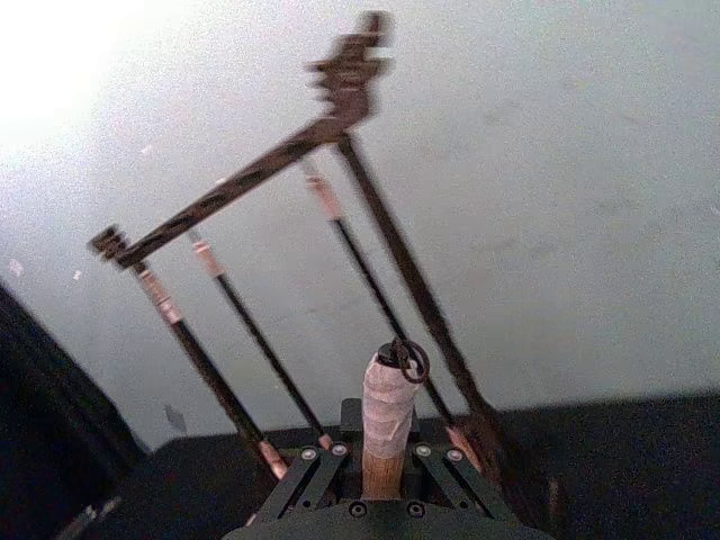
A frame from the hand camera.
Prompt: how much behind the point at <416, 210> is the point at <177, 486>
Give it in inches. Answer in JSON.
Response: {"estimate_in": 11.5}

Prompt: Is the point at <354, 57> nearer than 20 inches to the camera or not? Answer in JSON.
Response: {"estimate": true}

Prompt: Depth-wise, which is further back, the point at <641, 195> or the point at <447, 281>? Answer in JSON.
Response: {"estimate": "point at <447, 281>"}

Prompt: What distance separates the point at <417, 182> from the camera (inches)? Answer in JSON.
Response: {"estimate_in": 15.9}

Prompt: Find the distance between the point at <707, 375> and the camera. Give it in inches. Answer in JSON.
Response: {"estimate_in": 14.6}

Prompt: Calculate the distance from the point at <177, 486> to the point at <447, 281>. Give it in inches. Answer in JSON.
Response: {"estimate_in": 22.6}

